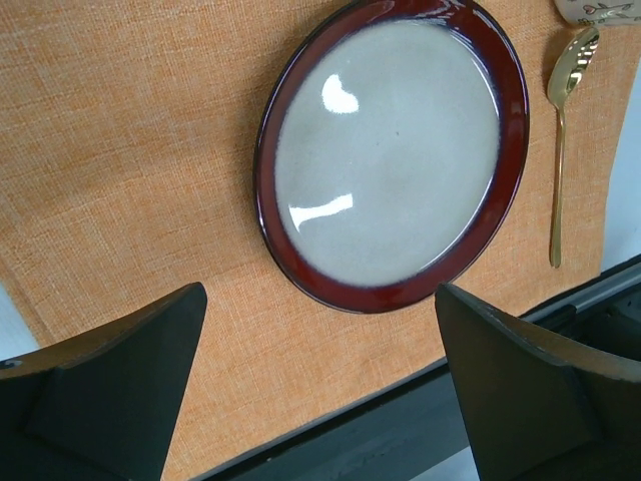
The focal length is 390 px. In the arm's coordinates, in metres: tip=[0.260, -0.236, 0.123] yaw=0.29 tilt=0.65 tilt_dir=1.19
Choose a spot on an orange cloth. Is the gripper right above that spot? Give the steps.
Orange cloth: at (132, 100)
Spot straight below the gripper: (257, 227)
Offset right in the picture ~ -0.052 m
Offset up in the picture ~ 0.067 m
Picture right, in the arm's axes = (cos(yaw), sin(yaw)) = (cos(0.29), sin(0.29)) = (0.958, 0.286)
Picture up, in the arm's axes = (-sin(yaw), cos(yaw)) = (-0.286, 0.958)
Move = offset right * picture right + offset up * picture up = -0.052 * (0.958, 0.286) + 0.067 * (-0.286, 0.958) = (-0.069, 0.049) m
Goal = tip + move = (0.260, -0.236) + (-0.069, 0.049) = (0.191, -0.187) m
Length of the move = sqrt((-0.069)**2 + 0.049**2) = 0.085 m
Lined up (within 0.02 m)? 0.085 >= 0.02, so no
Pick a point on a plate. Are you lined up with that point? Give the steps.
Plate: at (393, 142)
Spot straight below the gripper: (257, 227)
Offset right in the picture ~ 0.092 m
Offset up in the picture ~ 0.039 m
Picture right, in the arm's axes = (cos(yaw), sin(yaw)) = (cos(0.29), sin(0.29)) = (0.958, 0.286)
Picture up, in the arm's axes = (-sin(yaw), cos(yaw)) = (-0.286, 0.958)
Move = offset right * picture right + offset up * picture up = 0.092 * (0.958, 0.286) + 0.039 * (-0.286, 0.958) = (0.077, 0.064) m
Goal = tip + move = (0.260, -0.236) + (0.077, 0.064) = (0.337, -0.172) m
Length of the move = sqrt(0.077**2 + 0.064**2) = 0.100 m
Lined up (within 0.02 m)? 0.100 >= 0.02, so no
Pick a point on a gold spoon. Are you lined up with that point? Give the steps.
Gold spoon: at (575, 59)
Spot straight below the gripper: (257, 227)
Offset right in the picture ~ 0.238 m
Offset up in the picture ~ 0.090 m
Picture right, in the arm's axes = (cos(yaw), sin(yaw)) = (cos(0.29), sin(0.29)) = (0.958, 0.286)
Picture up, in the arm's axes = (-sin(yaw), cos(yaw)) = (-0.286, 0.958)
Move = offset right * picture right + offset up * picture up = 0.238 * (0.958, 0.286) + 0.090 * (-0.286, 0.958) = (0.202, 0.154) m
Goal = tip + move = (0.260, -0.236) + (0.202, 0.154) = (0.462, -0.082) m
Length of the move = sqrt(0.202**2 + 0.154**2) = 0.254 m
Lined up (within 0.02 m)? 0.254 >= 0.02, so no
